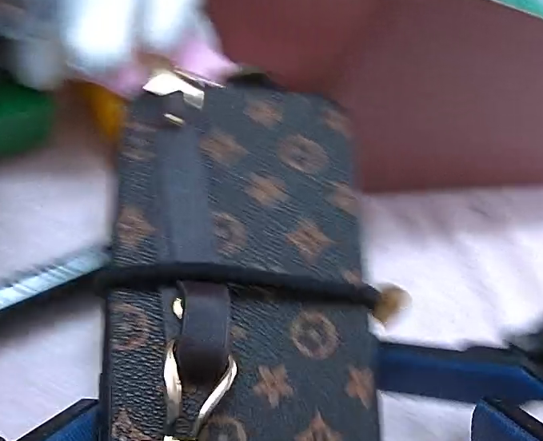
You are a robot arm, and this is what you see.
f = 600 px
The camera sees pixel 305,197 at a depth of 15.5 cm.
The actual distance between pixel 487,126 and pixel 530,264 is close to 7.8 cm.
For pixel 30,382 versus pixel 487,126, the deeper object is pixel 487,126.
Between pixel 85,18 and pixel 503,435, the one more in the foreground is pixel 503,435.
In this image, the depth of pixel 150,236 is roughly 14.2 cm.
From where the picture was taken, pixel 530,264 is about 27.3 cm away.
